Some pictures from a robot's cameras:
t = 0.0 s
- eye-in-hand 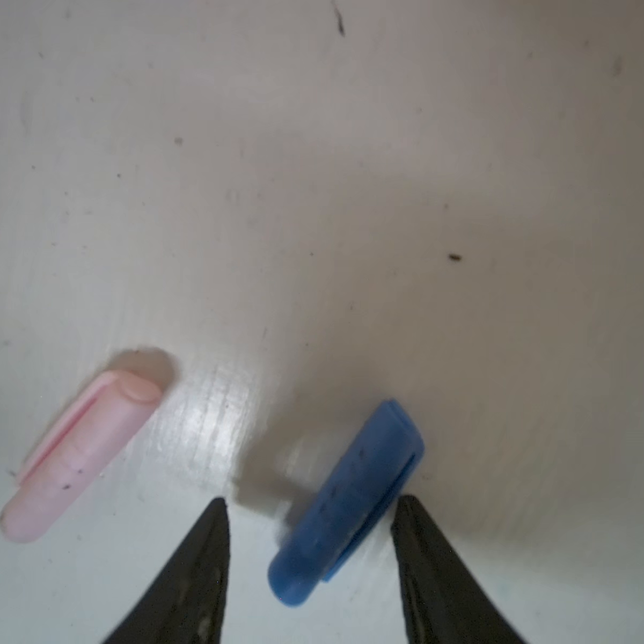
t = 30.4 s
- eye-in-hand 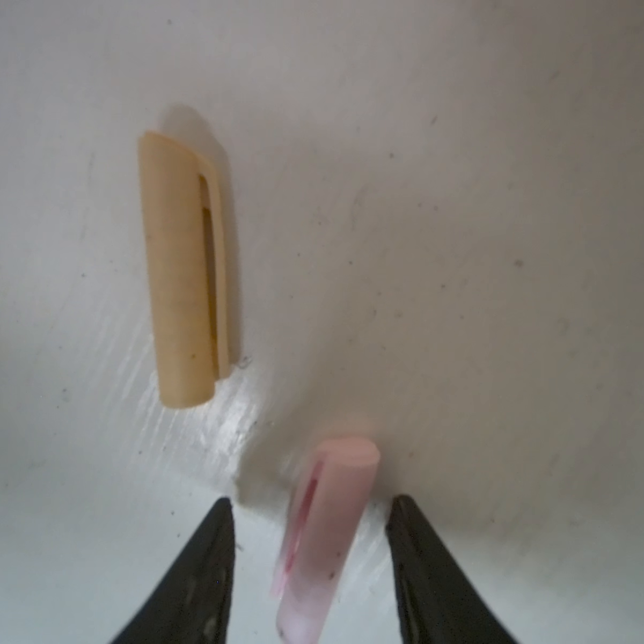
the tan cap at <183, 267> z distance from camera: 0.081 m.
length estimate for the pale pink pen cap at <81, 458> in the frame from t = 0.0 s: 0.058 m.
